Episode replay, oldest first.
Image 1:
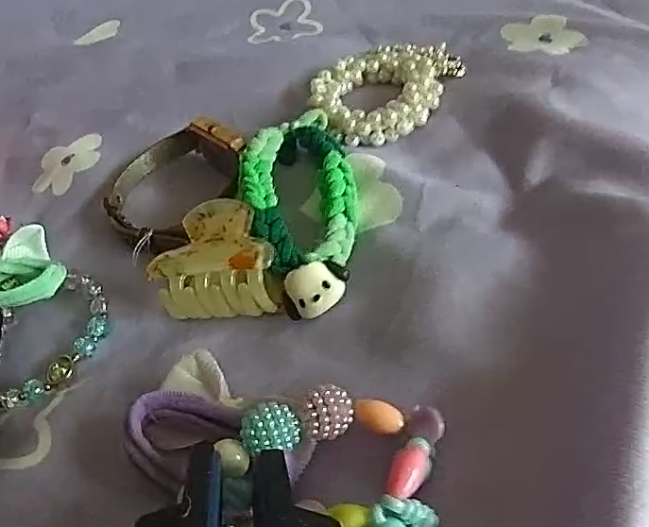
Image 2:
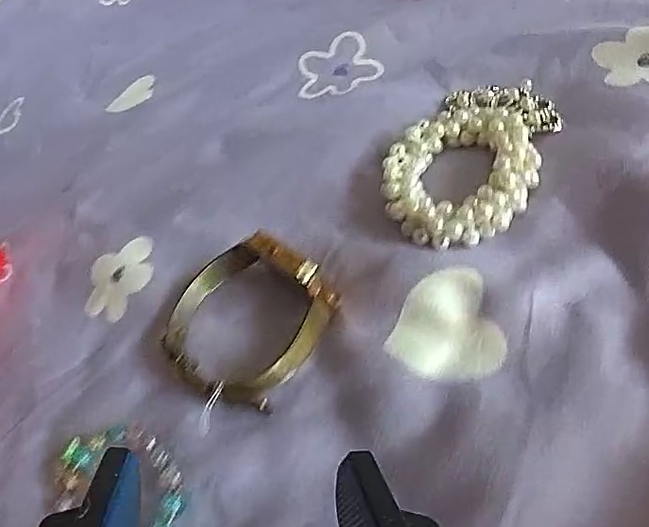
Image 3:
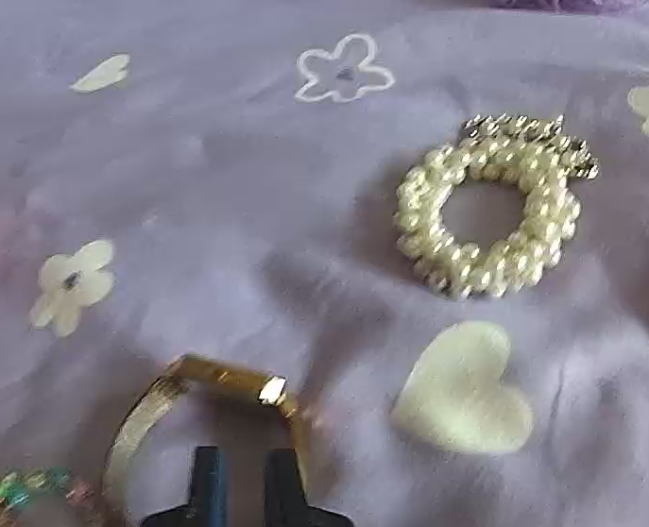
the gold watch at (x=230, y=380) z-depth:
16.2 centimetres
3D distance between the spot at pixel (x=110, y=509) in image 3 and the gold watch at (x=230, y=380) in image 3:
5.2 centimetres
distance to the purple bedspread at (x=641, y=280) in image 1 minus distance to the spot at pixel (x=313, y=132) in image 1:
-7.8 centimetres
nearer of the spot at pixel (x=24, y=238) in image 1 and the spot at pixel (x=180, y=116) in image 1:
the spot at pixel (x=24, y=238) in image 1
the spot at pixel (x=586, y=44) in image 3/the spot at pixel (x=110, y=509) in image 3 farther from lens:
the spot at pixel (x=586, y=44) in image 3
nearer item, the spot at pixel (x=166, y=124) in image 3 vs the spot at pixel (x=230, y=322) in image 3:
the spot at pixel (x=230, y=322) in image 3
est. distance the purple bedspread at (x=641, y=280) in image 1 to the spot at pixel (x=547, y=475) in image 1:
6.1 centimetres
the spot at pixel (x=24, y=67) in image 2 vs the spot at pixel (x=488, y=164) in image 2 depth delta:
22.7 centimetres
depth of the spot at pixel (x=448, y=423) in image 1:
13.6 centimetres
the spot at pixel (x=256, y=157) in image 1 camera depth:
20.9 centimetres
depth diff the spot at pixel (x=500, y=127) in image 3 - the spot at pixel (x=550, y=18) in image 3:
-3.8 centimetres
